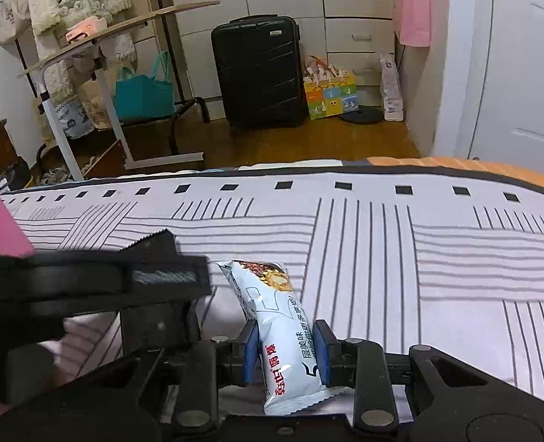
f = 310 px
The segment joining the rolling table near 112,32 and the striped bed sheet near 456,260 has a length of 0.868 m.
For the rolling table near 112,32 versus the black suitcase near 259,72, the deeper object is the black suitcase.
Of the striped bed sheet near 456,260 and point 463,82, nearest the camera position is the striped bed sheet near 456,260.
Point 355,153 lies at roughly 1.206 m from the camera.
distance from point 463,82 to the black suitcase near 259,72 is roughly 0.821 m
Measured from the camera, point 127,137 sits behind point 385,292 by 1.126 m.
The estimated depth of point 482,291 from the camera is 0.168 m.
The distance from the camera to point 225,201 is 0.288 m.
